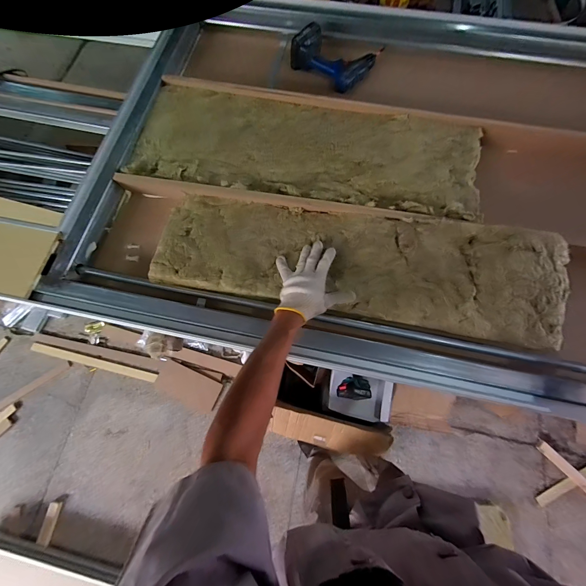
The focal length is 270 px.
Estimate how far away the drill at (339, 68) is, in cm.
83.4
